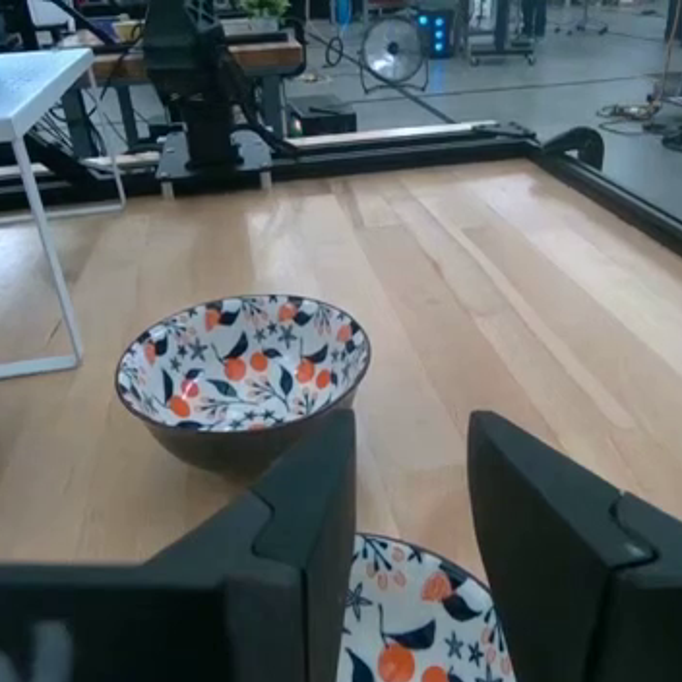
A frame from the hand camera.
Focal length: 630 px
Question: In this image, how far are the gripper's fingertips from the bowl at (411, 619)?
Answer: The bowl at (411, 619) is 4.3 inches away.

